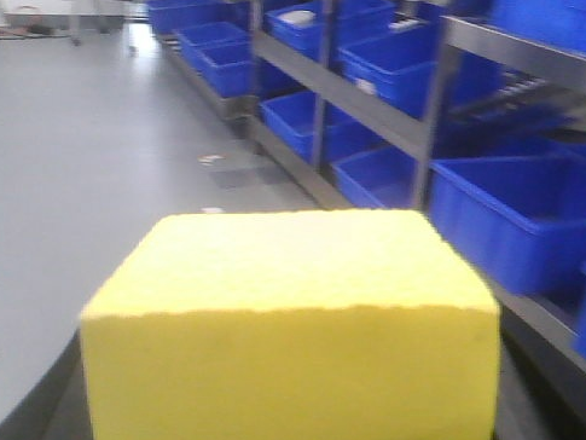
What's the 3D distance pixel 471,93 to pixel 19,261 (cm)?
Around 153.7 cm
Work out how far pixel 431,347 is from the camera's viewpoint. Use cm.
Around 7.9 cm
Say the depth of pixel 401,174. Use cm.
Around 210.9 cm
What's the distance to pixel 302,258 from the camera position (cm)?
Around 8.9 cm
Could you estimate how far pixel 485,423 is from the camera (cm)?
Around 8.6 cm
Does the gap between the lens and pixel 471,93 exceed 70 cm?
Yes
